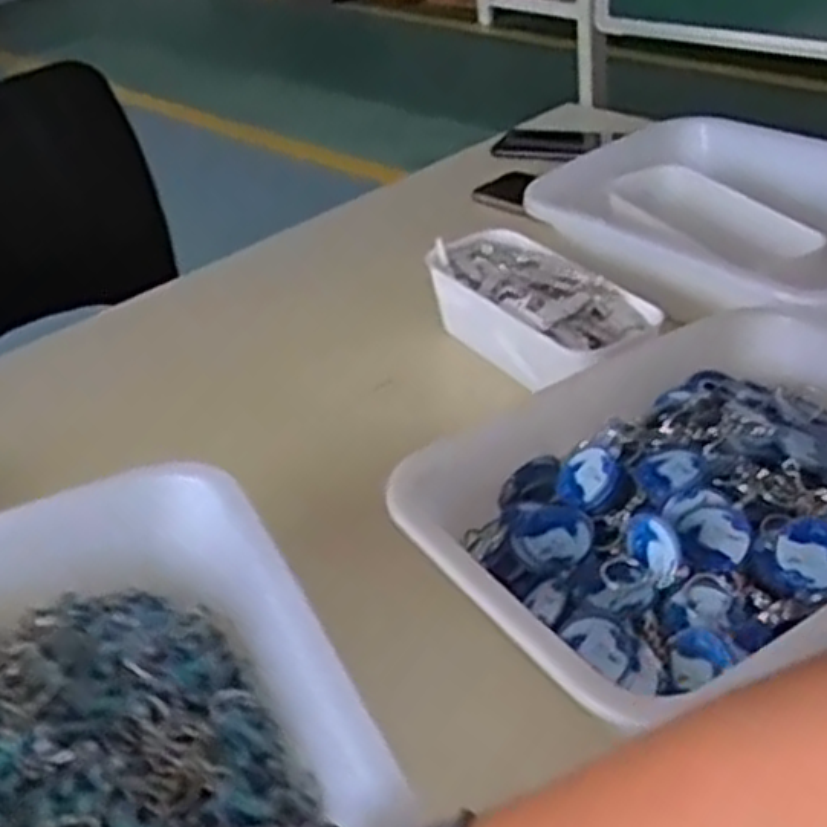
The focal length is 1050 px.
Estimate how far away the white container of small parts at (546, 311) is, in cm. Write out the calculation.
Edge pixels: (434, 243), (620, 349)
Actual span ~ 16.8 cm
Span in pixels = sqrt((620 - 434)**2 + (349 - 243)**2) = 214 px
Distance from the camera = focal length * actual span / span in pixels = 1050 * 16.8 / 214 = 82.4 cm
